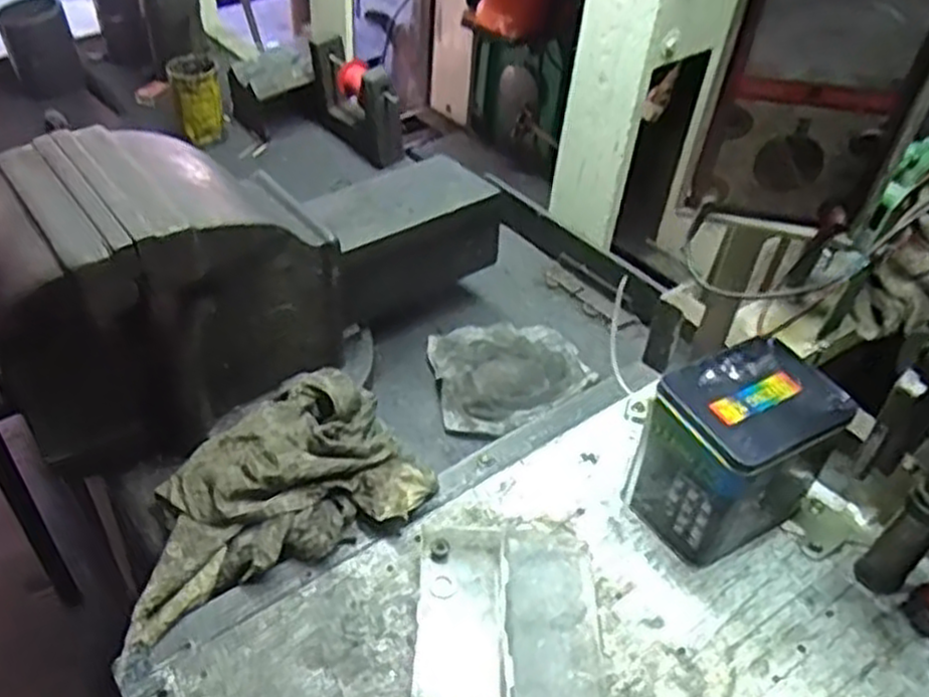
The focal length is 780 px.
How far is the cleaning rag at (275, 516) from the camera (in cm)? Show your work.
Opposite edges: (125, 634), (436, 478)
True size ≈ 29.5 cm
Size in the image = √((436 − 125)² + (634 − 478)²) = 348 px
Distance = focal length × true size / size in the image = 780 × 29.5 / 348 = 66.1 cm
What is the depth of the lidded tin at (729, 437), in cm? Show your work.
Opposite edges: (792, 351), (660, 539)
True size ≈ 18.5 cm
Size in the image = √((792 − 660)² + (539 − 351)²) = 230 px
Distance = focal length × true size / size in the image = 780 × 18.5 / 230 = 62.7 cm
